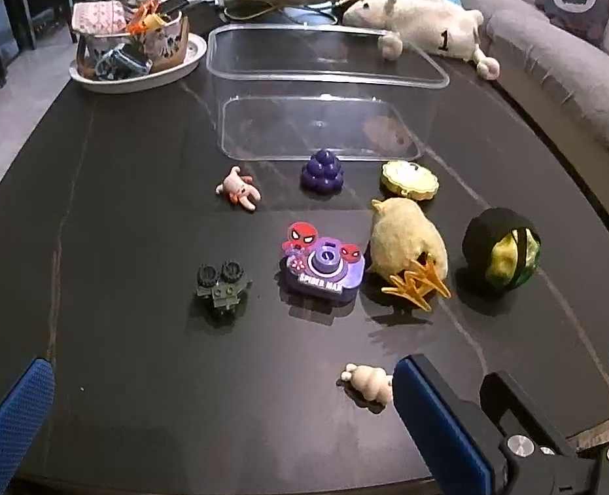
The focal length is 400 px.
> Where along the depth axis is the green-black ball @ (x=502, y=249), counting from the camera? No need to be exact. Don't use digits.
Twenty-seven centimetres
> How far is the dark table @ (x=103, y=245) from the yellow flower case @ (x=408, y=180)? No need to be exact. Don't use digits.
Twenty-eight centimetres
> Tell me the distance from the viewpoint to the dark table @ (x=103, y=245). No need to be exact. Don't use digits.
Thirty centimetres
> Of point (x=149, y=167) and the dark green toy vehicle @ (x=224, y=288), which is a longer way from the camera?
Point (x=149, y=167)
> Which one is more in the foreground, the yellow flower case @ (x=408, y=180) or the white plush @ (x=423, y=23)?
The yellow flower case
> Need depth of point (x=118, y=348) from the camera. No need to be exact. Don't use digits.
Twenty-four centimetres
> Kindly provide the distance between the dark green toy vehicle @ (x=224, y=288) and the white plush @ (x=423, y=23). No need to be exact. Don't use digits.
Sixty-three centimetres
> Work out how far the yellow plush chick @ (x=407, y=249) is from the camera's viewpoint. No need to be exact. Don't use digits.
Twenty-seven centimetres
